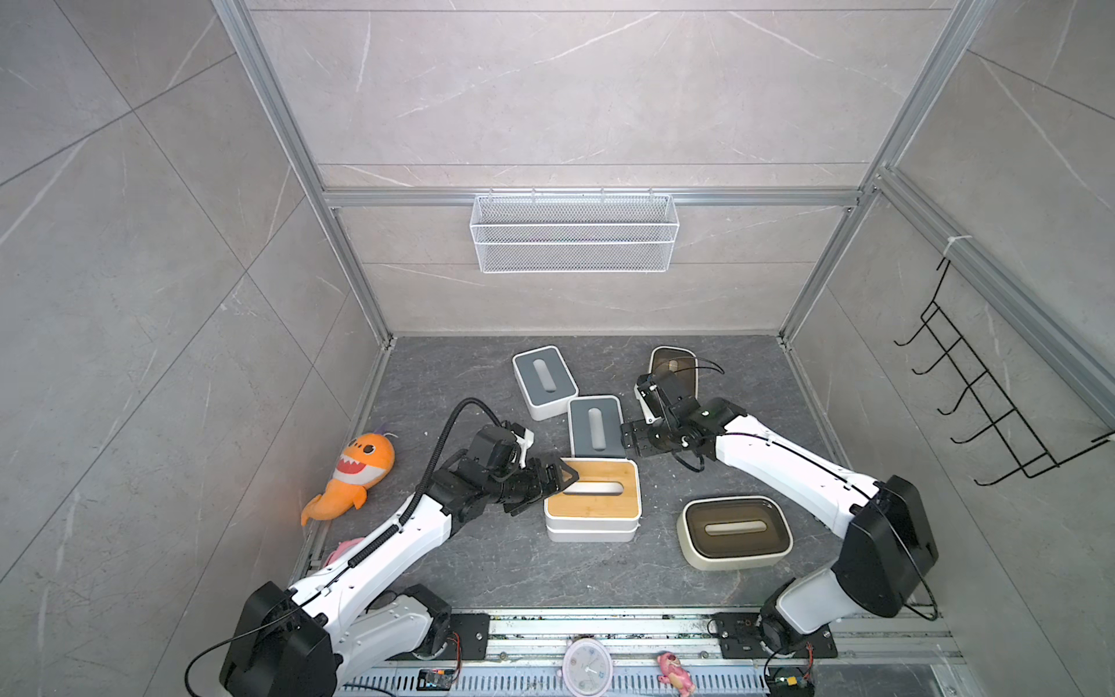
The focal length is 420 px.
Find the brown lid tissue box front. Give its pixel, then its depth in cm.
(714, 535), 81.3 cm
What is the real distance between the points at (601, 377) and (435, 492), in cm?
64.2
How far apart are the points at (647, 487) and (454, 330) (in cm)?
72.2
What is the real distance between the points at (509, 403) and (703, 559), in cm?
56.7
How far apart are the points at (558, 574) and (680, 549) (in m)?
0.245
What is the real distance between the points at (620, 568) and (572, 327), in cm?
68.1
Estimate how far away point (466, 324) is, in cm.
123.7
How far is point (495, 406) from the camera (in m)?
1.077
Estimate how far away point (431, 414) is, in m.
1.057
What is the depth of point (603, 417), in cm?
98.7
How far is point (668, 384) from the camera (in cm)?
66.0
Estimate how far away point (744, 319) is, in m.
1.240
